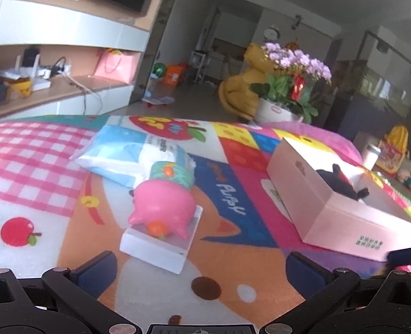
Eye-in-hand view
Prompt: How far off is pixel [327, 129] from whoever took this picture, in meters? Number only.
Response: 2.488

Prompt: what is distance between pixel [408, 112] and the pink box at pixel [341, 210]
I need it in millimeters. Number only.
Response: 2983

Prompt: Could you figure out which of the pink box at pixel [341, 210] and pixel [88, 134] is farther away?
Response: pixel [88, 134]

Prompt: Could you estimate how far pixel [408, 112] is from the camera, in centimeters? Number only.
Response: 226.3

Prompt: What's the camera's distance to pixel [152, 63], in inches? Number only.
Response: 104.5

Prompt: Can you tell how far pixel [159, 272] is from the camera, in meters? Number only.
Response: 0.177

